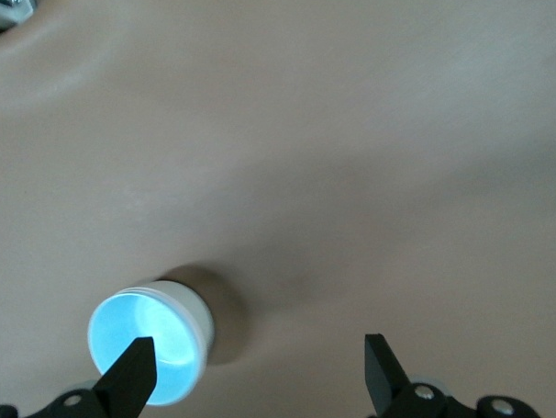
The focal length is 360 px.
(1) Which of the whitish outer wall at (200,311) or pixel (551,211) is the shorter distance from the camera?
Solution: Pixel (551,211).
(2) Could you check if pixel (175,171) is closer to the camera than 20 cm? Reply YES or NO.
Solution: NO.
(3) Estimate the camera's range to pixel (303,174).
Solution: 32.7 cm.
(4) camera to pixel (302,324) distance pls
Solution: 36.0 cm.
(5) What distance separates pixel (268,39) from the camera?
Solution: 30.9 cm.
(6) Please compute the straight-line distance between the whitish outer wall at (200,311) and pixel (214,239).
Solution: 7.9 cm.
